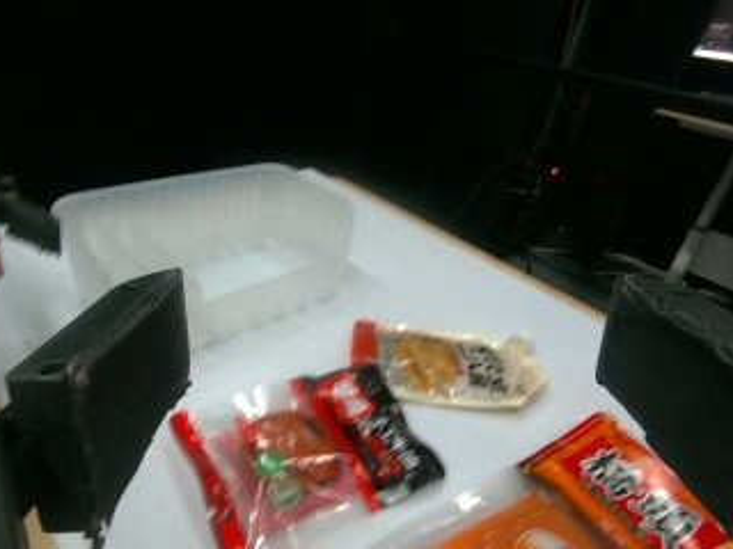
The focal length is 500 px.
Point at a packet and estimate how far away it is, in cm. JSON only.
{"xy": [466, 371], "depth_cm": 39.9}
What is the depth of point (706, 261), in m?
1.488
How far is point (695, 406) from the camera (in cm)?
7.1
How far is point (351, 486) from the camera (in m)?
0.304
